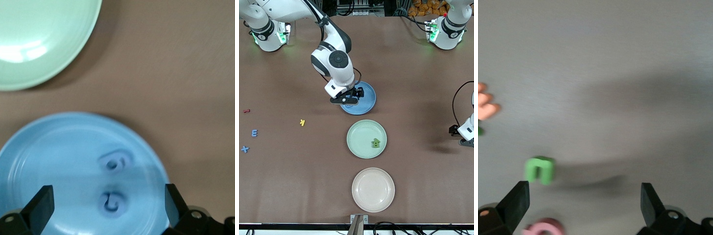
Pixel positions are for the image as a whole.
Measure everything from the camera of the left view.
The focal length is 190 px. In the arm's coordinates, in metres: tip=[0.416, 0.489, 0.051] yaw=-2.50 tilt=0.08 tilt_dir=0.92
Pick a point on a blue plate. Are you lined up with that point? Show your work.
Blue plate: pixel (29, 161)
Where the gripper would land: (115, 166)
Gap right in the picture ≈ -0.098 m
Gap up in the picture ≈ 0.004 m
Picture right, in the arm's axes = (cos(yaw), sin(yaw)) = (cos(-2.50), sin(-2.50)) = (-0.801, -0.598)
Picture up, in the arm's axes = (-sin(yaw), cos(yaw)) = (0.598, -0.801)
Move = gap right * picture right + gap up * picture up = -0.098 * (-0.801, -0.598) + 0.004 * (0.598, -0.801) = (0.081, 0.055) m
New position = tip + move = (0.416, 0.489) + (0.081, 0.055) = (0.497, 0.544) m
Length of the move = sqrt(0.081^2 + 0.055^2) = 0.098 m
Lined up (within 0.02 m)? 0.098 >= 0.02, so no
